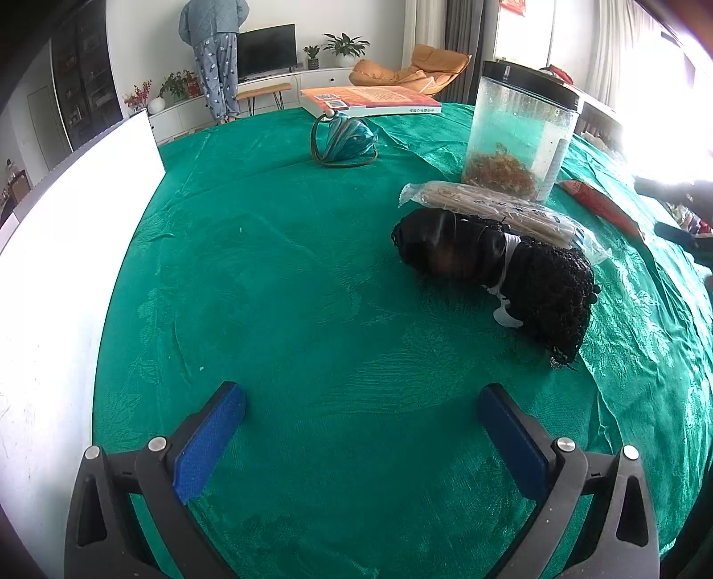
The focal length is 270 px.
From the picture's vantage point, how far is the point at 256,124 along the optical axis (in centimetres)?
32.7

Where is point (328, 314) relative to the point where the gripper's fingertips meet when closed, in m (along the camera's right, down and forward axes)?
(-0.016, -0.030, 0.004)

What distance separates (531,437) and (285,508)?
91 mm

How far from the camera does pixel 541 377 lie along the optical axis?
112mm

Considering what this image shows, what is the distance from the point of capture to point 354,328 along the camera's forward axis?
0.130 meters

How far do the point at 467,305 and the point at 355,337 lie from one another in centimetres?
6.2

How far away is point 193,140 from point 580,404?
0.540 metres

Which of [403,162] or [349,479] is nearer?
[349,479]

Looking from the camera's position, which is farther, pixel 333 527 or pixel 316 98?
pixel 316 98

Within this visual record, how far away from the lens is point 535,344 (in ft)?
0.405

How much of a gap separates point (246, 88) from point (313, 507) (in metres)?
2.723

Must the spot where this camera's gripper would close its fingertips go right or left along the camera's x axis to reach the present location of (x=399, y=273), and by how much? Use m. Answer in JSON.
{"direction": "right", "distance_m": 0.022}

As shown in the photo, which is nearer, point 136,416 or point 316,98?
point 136,416

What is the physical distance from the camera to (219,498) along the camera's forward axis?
8.0cm

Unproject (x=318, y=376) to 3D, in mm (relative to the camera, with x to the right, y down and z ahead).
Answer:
(-18, 31, 115)

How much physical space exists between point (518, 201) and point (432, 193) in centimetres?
6.0

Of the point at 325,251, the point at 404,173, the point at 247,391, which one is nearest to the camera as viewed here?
the point at 247,391

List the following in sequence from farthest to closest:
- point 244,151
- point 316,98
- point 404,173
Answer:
1. point 316,98
2. point 244,151
3. point 404,173

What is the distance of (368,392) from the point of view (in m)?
0.111

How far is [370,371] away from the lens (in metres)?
0.117

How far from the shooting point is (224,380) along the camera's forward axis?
0.103 meters

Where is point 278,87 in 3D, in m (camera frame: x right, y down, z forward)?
(-0.689, -1.821, 1.687)

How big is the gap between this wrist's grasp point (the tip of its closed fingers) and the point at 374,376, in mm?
17

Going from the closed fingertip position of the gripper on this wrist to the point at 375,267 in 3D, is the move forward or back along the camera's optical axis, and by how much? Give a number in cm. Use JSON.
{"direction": "forward", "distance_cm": 2.2}

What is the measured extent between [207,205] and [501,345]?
0.236 metres

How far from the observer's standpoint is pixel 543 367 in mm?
116

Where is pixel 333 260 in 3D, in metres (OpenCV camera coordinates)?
(-0.015, -0.026, 0.155)
